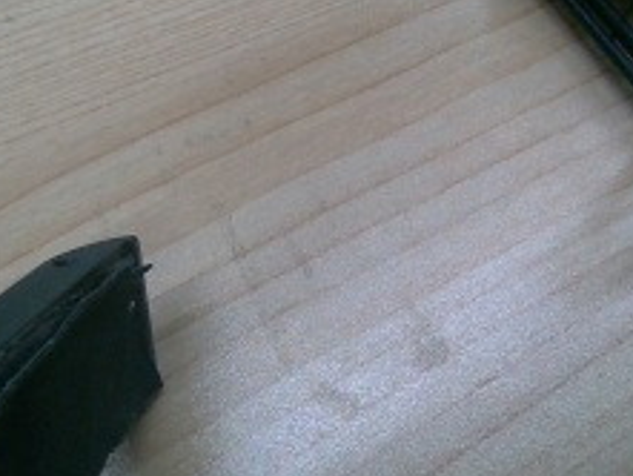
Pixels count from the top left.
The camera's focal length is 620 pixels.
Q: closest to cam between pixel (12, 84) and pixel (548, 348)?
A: Pixel (548, 348) is in front.
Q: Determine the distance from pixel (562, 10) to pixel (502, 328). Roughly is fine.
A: It's about 70 mm.
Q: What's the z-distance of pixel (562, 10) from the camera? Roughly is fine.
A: Roughly 122 mm from the viewpoint.
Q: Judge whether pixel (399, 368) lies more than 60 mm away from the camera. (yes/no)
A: Yes
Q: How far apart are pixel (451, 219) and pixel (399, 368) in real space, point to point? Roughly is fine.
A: They're about 27 mm apart.
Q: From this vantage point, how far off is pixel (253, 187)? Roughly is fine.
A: The camera is 111 mm from pixel (253, 187).
